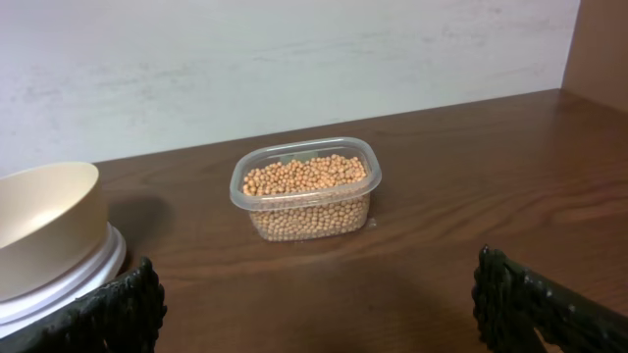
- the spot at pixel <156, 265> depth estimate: 14 inches
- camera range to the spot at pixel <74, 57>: 21 inches
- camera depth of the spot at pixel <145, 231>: 16 inches
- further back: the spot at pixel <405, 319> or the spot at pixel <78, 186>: The spot at pixel <78, 186>
